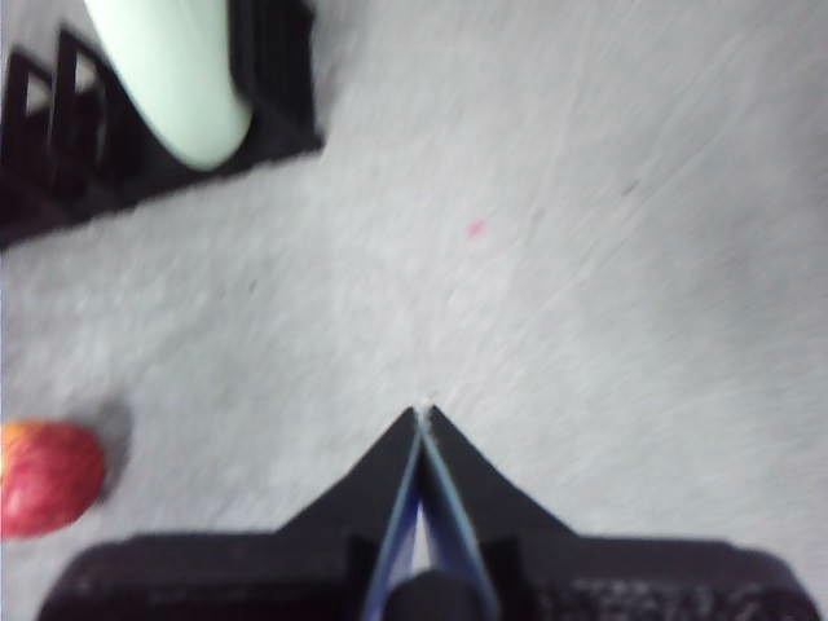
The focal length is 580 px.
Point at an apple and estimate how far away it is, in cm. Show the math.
Location: (45, 478)
Edge pixels: (53, 421), (53, 531)
Size in the image = 531 − 421 = 110 px
Actual size ≈ 6.8 cm
Distance = focal length × actual size / size in the image = 580 × 6.8 / 110 = 35.9 cm
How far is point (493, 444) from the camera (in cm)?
31.9
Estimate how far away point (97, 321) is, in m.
0.44
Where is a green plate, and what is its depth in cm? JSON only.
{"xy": [170, 71], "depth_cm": 28.5}
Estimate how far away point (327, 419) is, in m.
0.36
